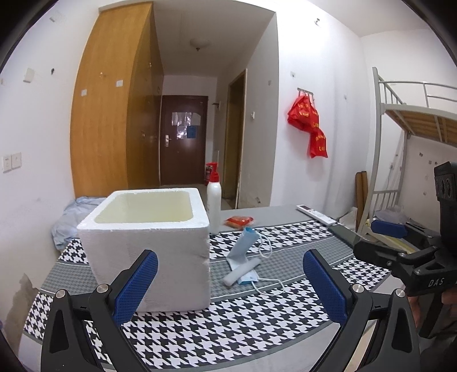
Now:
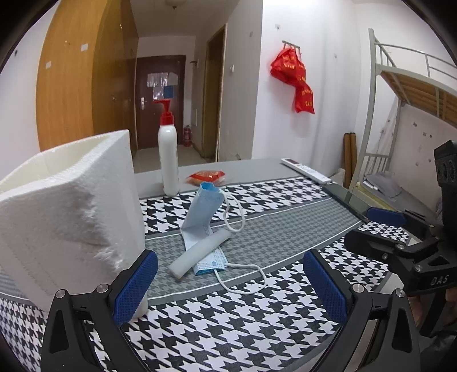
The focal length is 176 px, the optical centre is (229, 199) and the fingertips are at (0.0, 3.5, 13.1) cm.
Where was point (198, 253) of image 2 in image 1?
[241, 272]
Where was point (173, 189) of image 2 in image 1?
[216, 229]
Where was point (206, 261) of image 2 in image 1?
[246, 276]
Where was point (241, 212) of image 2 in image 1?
[266, 247]
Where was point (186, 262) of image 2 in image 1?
[233, 277]
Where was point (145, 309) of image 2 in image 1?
[208, 304]
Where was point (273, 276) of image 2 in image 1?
[288, 286]
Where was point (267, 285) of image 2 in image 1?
[285, 291]
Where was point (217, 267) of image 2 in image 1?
[253, 280]
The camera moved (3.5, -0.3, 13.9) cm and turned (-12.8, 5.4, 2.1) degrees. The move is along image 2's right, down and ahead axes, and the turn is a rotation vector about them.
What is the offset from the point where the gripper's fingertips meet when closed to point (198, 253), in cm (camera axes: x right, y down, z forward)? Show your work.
Same point in image 1: (241, 272)
Lens distortion: too large to triangulate
Depth by eye: about 21.5 cm
Right of the camera: about -4.0 cm
Down from the camera: about 7.0 cm
Offset = (right, down, depth) - fingertips = (-4.0, 7.0, 21.5) - (0.0, 3.5, 13.1) = (-4.0, 3.5, 8.4) cm
If I closed now, would that point be between the fingertips? no
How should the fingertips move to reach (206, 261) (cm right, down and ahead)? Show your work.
Same point in image 1: (246, 276)
Lens distortion: too large to triangulate
Depth by eye: about 21.6 cm
Right of the camera: about -3.0 cm
Down from the camera: about 8.1 cm
Offset = (right, down, depth) - fingertips = (-3.0, 8.1, 21.6) - (0.0, 3.5, 13.1) = (-3.0, 4.6, 8.5) cm
If I closed now, would that point be between the fingertips? no
